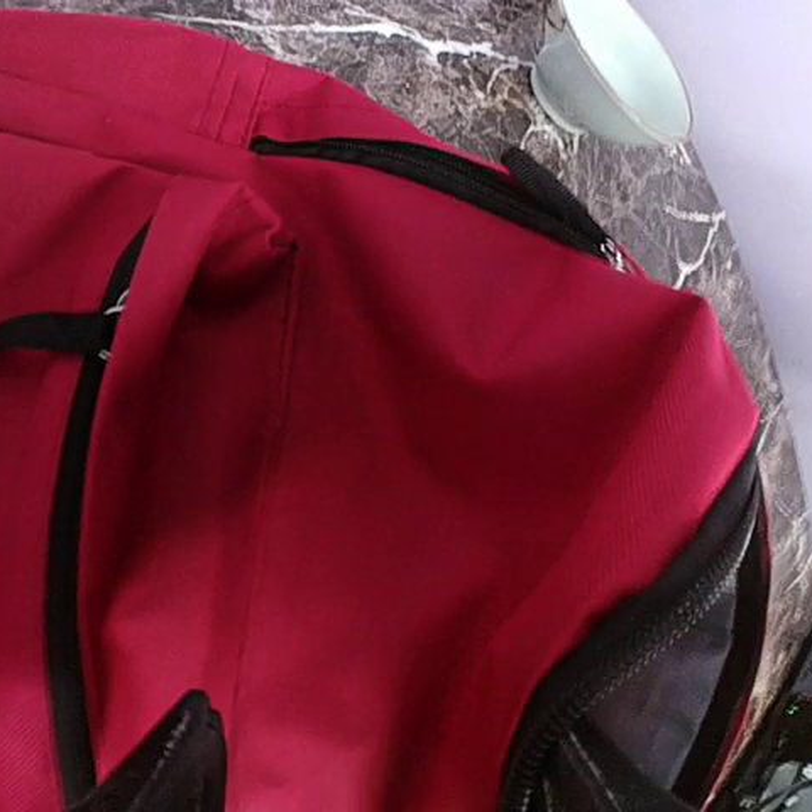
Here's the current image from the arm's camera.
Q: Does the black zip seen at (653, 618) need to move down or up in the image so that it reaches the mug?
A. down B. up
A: B
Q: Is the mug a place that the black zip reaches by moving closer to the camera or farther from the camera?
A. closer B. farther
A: B
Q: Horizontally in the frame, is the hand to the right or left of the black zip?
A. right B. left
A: B
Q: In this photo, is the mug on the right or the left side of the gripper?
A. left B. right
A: B
